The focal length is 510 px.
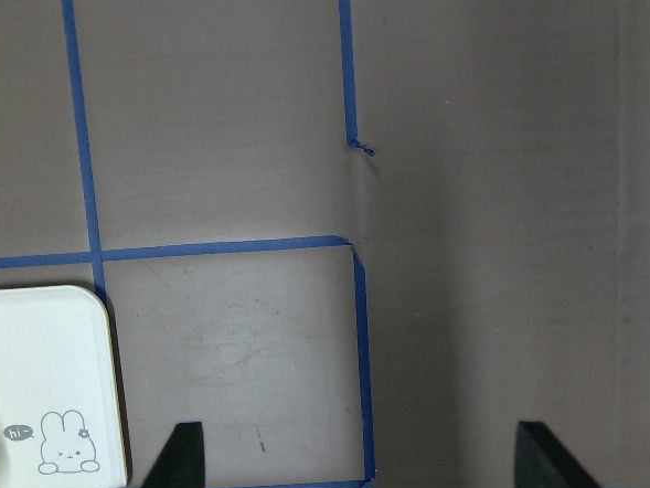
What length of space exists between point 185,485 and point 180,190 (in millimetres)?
366

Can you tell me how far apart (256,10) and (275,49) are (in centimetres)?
3.6

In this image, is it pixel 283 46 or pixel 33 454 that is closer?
pixel 283 46

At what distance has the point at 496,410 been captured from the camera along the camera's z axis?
0.484 meters

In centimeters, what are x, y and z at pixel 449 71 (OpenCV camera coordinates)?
(10.9, -15.1, 44.9)

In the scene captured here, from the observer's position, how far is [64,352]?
1.562 ft

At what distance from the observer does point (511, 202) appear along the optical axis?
0.462 metres

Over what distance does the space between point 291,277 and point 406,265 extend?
0.106 metres

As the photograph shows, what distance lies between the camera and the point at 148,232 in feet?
1.528

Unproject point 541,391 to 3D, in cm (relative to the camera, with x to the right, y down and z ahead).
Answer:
(20.4, 13.9, 48.2)

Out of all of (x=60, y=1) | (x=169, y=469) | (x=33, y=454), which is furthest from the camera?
(x=33, y=454)

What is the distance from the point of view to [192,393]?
48.3 centimetres

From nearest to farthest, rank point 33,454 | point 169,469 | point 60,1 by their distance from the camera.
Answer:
point 169,469 < point 60,1 < point 33,454

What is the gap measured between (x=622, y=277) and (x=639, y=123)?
0.139 metres

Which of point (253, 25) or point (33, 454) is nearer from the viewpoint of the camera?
point (253, 25)

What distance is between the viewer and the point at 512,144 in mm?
456

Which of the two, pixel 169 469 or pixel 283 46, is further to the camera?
pixel 283 46

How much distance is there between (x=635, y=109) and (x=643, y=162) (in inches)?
1.88

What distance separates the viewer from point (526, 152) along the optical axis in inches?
17.99

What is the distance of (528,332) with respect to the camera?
0.475m

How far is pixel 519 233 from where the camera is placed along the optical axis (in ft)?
1.526

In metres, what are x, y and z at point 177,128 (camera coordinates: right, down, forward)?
(-0.131, -0.102, 0.455)

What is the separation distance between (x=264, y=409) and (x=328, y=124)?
0.271m
